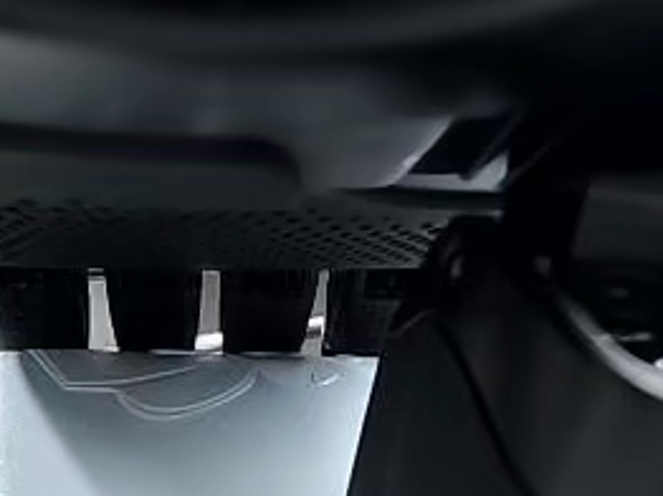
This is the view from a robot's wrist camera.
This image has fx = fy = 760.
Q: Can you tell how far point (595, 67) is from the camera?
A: 56 millimetres
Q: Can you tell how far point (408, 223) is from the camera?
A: 78 millimetres
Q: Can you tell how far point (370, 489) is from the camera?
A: 69 millimetres
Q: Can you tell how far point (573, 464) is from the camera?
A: 54 millimetres
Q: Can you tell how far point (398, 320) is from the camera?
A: 69 millimetres
